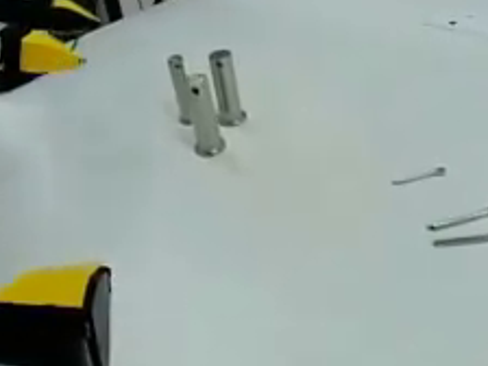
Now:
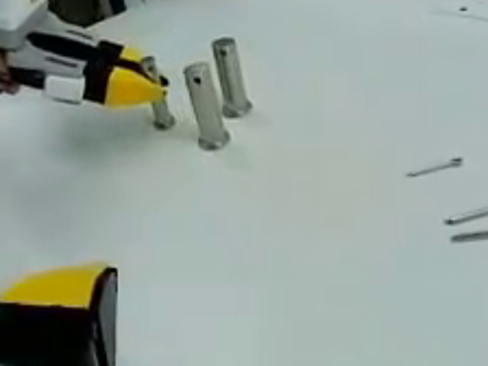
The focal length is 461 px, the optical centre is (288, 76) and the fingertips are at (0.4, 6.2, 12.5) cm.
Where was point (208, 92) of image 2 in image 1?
[205, 102]
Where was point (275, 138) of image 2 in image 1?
[269, 144]
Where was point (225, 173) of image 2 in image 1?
[220, 178]
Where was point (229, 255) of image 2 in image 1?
[225, 256]
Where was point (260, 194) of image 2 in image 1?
[254, 199]
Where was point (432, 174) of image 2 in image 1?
[417, 182]
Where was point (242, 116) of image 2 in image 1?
[238, 125]
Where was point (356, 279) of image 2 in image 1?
[345, 280]
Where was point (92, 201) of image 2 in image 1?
[94, 204]
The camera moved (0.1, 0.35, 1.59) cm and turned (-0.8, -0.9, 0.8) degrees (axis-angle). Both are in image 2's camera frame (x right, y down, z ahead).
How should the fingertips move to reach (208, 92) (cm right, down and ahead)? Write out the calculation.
In image 1: (205, 102)
Lens distortion: small
Without the rotation = (205, 102) rotated by (0.8, 0.9, -0.8) degrees = (213, 97)
Disparity in x = 213 - 208 = 5 px, too small to triangulate
Depth ≈ 33.1 cm
Right of the camera = (x - centre x) * depth / focal length = (208 - 288) * 33.1 / 461 = -5.7 cm
Down from the camera = (y - centre y) * depth / focal length = (92 - 76) * 33.1 / 461 = 1.1 cm
From the fingertips = (right, down, depth) - fingertips = (-5.7, 1.1, 33.1) - (0.4, 6.2, 12.5) = (-6.1, -5.1, 20.6) cm
Is that point where the fingertips would close? no
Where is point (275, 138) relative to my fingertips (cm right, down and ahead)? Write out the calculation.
In image 1: (269, 144)
Lens distortion: small
Without the rotation = (269, 144) rotated by (0.8, 0.9, -0.8) degrees = (277, 138)
Disparity in x = 277 - 275 = 2 px, too small to triangulate
Depth ≈ 35.2 cm
Right of the camera = (x - centre x) * depth / focal length = (275 - 288) * 35.2 / 461 = -1.0 cm
Down from the camera = (y - centre y) * depth / focal length = (138 - 76) * 35.2 / 461 = 4.7 cm
From the fingertips = (right, down, depth) - fingertips = (-1.0, 4.7, 35.2) - (0.4, 6.2, 12.5) = (-1.4, -1.5, 22.7) cm
Is that point where the fingertips would close? no
